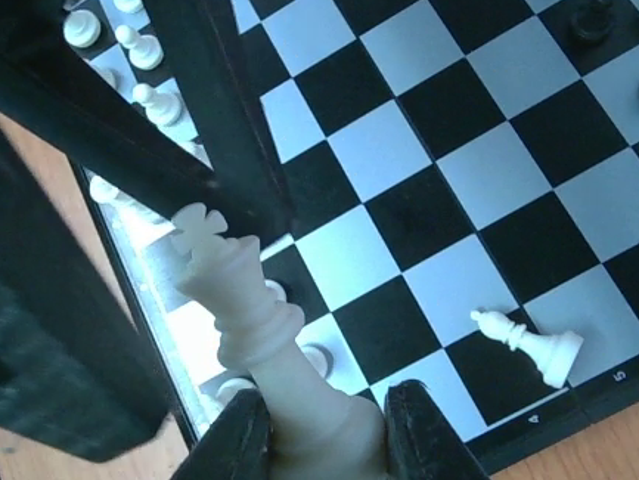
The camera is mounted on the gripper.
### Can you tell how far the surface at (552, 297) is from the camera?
21.0 centimetres

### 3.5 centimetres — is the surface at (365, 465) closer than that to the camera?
nope

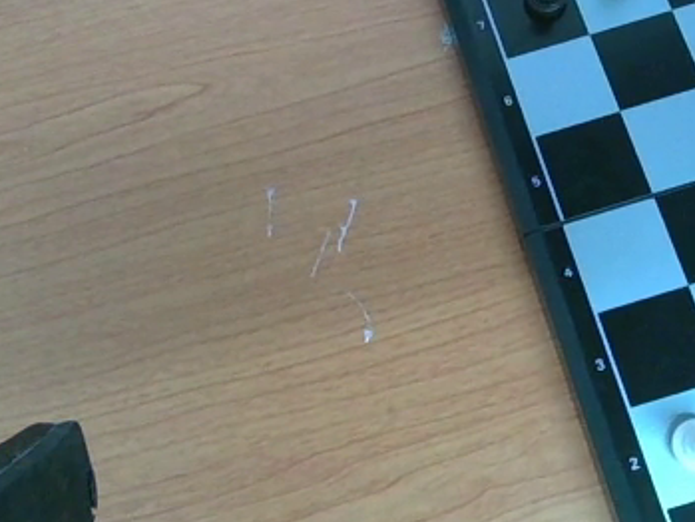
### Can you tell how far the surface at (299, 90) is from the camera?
30.4 centimetres

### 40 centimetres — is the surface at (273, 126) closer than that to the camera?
yep

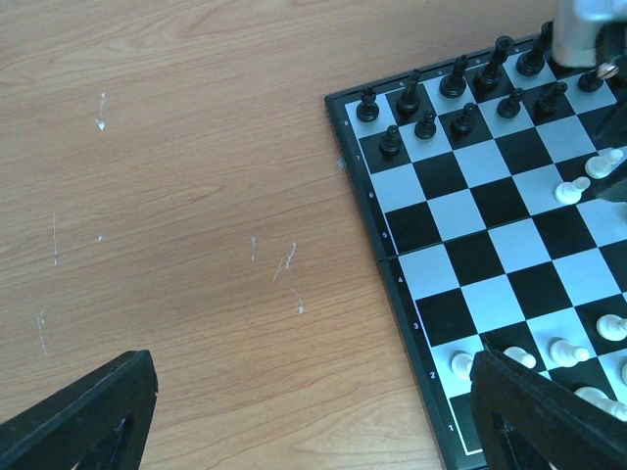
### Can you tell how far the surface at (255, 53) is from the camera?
34.8 centimetres

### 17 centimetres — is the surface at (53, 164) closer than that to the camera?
nope

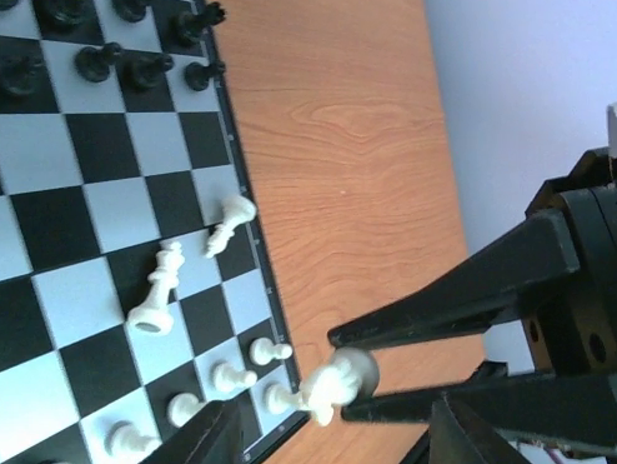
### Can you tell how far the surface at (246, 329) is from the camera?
28.7 centimetres

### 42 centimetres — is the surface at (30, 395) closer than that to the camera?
yep

